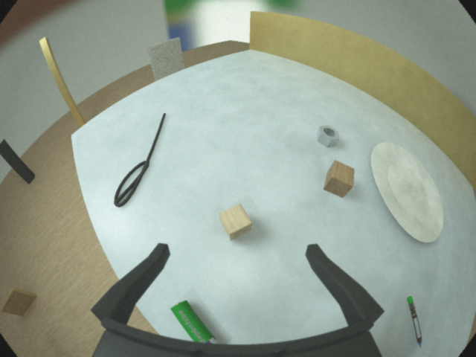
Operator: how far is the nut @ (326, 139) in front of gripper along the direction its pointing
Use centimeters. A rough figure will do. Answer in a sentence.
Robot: The along-axis distance from the fingertips to the nut @ (326, 139) works out to 19 cm.
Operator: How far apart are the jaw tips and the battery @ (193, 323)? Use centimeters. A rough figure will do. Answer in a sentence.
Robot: The separation between the fingertips and the battery @ (193, 323) measures 10 cm.
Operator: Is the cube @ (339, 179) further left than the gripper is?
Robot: nope
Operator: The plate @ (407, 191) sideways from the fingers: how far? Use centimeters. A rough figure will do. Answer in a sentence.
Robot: Measured sideways from the fingers, the position of the plate @ (407, 191) is 33 cm to the right.
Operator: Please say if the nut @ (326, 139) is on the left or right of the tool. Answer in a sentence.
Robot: Horizontally, the nut @ (326, 139) is offset from the gripper to the right.
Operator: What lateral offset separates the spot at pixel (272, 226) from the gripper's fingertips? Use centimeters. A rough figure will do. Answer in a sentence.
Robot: The side offset from the fingertips to the spot at pixel (272, 226) works out to 4 cm to the right.
